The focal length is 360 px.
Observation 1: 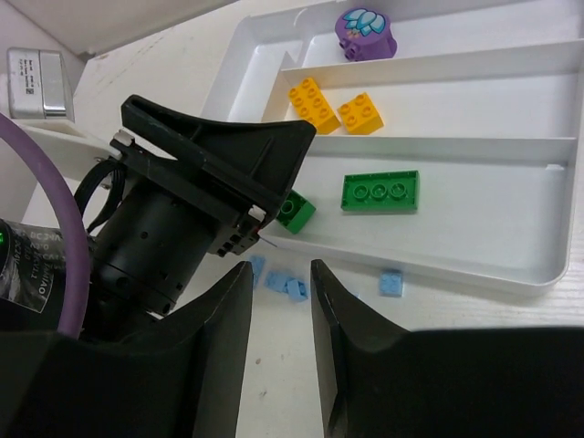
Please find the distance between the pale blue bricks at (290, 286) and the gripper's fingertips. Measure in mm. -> 167 millimeters
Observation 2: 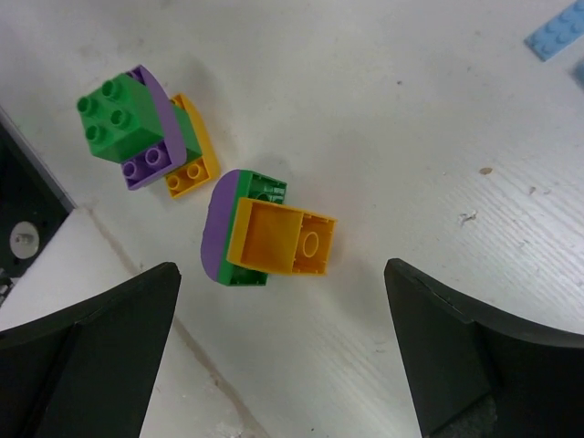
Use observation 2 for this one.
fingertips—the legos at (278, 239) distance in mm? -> 26 millimeters
